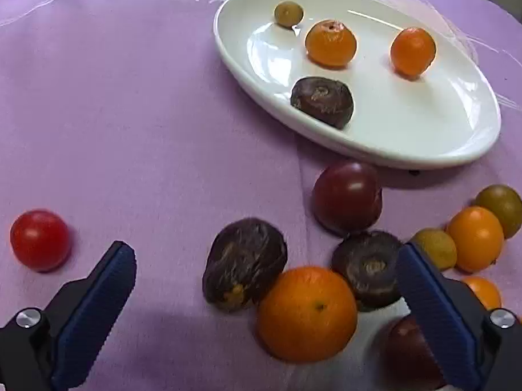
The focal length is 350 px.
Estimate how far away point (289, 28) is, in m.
0.318
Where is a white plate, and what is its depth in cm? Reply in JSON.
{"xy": [439, 120], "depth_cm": 27.2}
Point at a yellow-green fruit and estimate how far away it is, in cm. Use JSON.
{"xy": [433, 241], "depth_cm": 17.1}
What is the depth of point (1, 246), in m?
0.143
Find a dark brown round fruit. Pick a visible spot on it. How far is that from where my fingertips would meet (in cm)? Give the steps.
Where the fingertips would meet: pixel (264, 243), depth ≈ 13.1 cm
Dark brown round fruit: pixel (248, 254), depth ≈ 13.3 cm
Forward = object depth - fingertip depth = 13.3 - 13.1 = 0.2 cm
Right of the fingertips ≈ -0.6 cm
Down from the fingertips ≈ 0.5 cm
Straight-line distance = sqrt(forward^2 + right^2 + down^2) = sqrt(0.2^2 + (-0.6)^2 + 0.5^2) = 0.8 cm
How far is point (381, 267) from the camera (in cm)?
15.9
